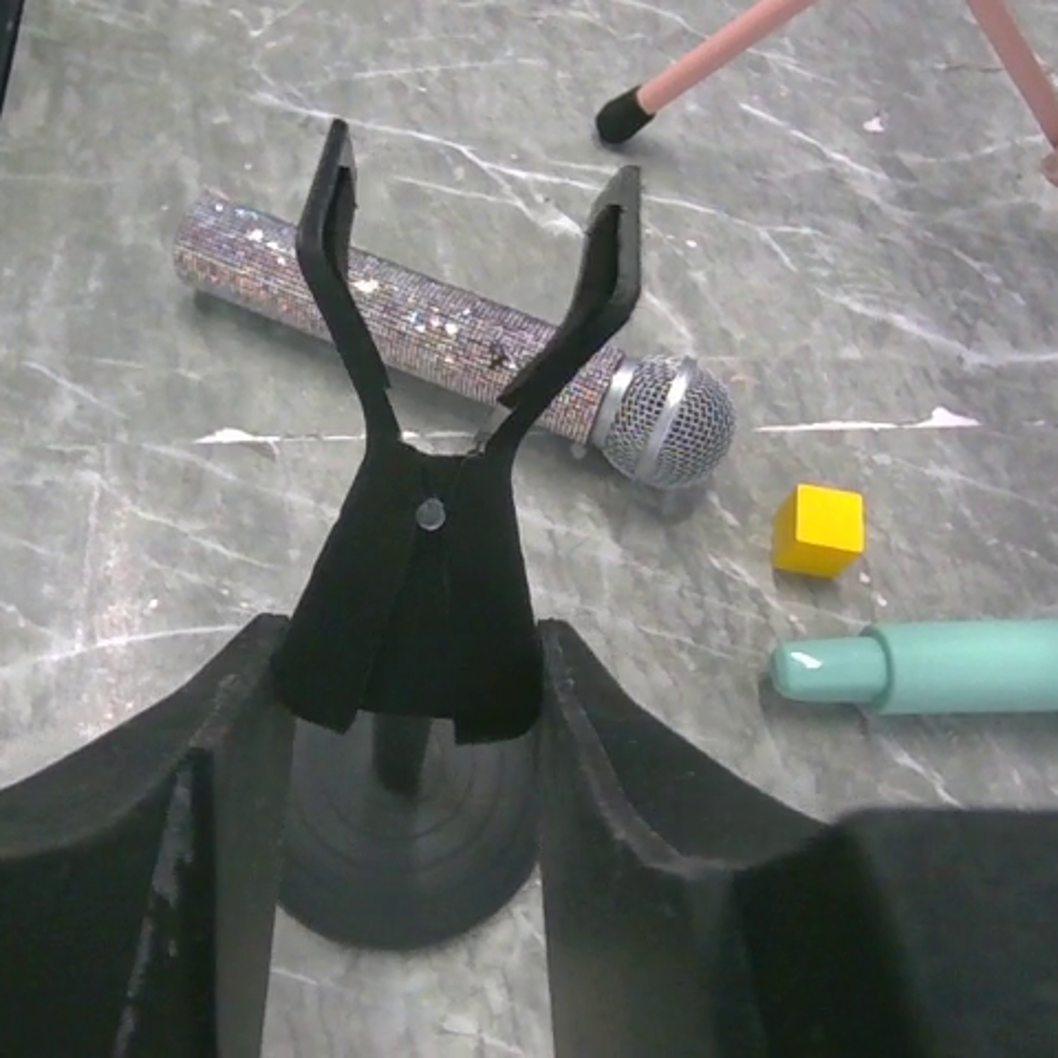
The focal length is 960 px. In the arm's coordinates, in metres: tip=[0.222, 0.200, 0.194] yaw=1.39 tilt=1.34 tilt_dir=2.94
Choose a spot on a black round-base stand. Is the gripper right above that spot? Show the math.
Black round-base stand: at (411, 814)
Spot straight below the gripper: (414, 644)
Error right in the image ≈ 0.005 m
Error up in the image ≈ 0.007 m (measured parallel to the ground, though from here the point appears below the landing spot)
Image right, in the arm's axes = (cos(yaw), sin(yaw)) = (cos(1.39), sin(1.39)) = (0.180, 0.984)
Image up, in the arm's axes = (-sin(yaw), cos(yaw)) = (-0.984, 0.180)
Move = error right × image right + error up × image up = 0.005 × (0.180, 0.984) + 0.007 × (-0.984, 0.180) = (-0.006, 0.006) m
Goal = tip + move = (0.222, 0.200) + (-0.006, 0.006) = (0.216, 0.206) m
Distance to move = √((-0.006)² + 0.006²) = 0.008 m
Lined up (within 0.02 m)? 0.008 < 0.02, so yes
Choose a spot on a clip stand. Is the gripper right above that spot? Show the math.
Clip stand: at (411, 651)
Spot straight below the gripper: (414, 644)
Error right in the image ≈ 0.000 m
Error up in the image ≈ -0.009 m
Image right, in the arm's axes = (cos(yaw), sin(yaw)) = (cos(1.39), sin(1.39)) = (0.180, 0.984)
Image up, in the arm's axes = (-sin(yaw), cos(yaw)) = (-0.984, 0.180)
Move = error right × image right + error up × image up = 0.000 × (0.180, 0.984) + (-0.009) × (-0.984, 0.180) = (0.009, -0.002) m
Goal = tip + move = (0.222, 0.200) + (0.009, -0.002) = (0.231, 0.198) m
Distance to move = √(0.009² + (-0.002)²) = 0.009 m
Lined up (within 0.02 m)? 0.009 < 0.02, so yes
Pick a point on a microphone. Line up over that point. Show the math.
Microphone: at (644, 408)
Spot straight below the gripper: (414, 644)
Error right in the image ≈ 0.086 m
Error up in the image ≈ 0.143 m
Image right, in the arm's axes = (cos(yaw), sin(yaw)) = (cos(1.39), sin(1.39)) = (0.180, 0.984)
Image up, in the arm's axes = (-sin(yaw), cos(yaw)) = (-0.984, 0.180)
Move = error right × image right + error up × image up = 0.086 × (0.180, 0.984) + 0.143 × (-0.984, 0.180) = (-0.125, 0.110) m
Goal = tip + move = (0.222, 0.200) + (-0.125, 0.110) = (0.097, 0.310) m
Distance to move = √((-0.125)² + 0.110²) = 0.167 m
Lined up to begin with (within 0.02 m)? 0.167 ≥ 0.02, so no
